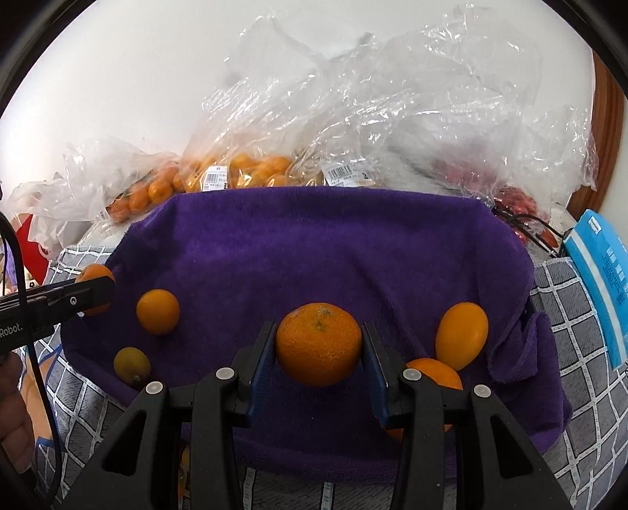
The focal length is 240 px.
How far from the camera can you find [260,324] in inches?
6.10

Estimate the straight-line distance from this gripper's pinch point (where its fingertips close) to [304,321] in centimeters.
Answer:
2.8

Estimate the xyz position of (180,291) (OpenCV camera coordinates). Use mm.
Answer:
(-115, 20, 178)

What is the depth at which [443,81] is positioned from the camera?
0.434 feet

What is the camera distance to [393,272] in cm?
17.5

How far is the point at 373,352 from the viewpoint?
0.091m

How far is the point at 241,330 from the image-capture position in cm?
15.2

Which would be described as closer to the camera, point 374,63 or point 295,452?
point 295,452

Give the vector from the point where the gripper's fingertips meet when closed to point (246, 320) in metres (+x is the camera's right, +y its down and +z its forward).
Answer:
(-0.050, 0.000, 0.028)

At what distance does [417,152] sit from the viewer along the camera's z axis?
18.8 cm

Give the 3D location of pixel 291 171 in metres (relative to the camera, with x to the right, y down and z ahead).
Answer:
(-0.028, -0.098, 0.235)

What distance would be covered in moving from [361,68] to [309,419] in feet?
0.952

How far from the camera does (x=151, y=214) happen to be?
0.702 feet

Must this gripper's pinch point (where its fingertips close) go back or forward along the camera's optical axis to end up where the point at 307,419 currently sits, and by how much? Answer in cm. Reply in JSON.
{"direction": "back", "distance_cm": 1.8}

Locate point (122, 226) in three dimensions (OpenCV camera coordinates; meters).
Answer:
(-0.296, -0.060, 0.274)

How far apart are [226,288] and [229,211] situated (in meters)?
0.087

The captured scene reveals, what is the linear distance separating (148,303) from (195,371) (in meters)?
0.057

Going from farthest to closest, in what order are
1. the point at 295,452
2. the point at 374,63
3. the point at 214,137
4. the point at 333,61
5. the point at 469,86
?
the point at 214,137
the point at 333,61
the point at 374,63
the point at 469,86
the point at 295,452

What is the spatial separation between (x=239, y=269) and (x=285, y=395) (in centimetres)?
10.8

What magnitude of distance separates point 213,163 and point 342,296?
24.2 centimetres

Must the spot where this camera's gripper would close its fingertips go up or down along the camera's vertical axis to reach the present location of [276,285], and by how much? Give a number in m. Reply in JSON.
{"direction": "up", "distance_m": 0.023}

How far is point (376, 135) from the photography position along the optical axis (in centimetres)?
19.2

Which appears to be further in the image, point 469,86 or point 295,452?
point 469,86

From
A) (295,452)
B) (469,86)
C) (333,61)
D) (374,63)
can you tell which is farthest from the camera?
(333,61)

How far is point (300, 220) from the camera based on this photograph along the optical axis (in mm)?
220

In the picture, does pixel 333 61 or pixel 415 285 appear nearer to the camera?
pixel 415 285

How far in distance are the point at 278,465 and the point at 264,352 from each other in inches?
1.97
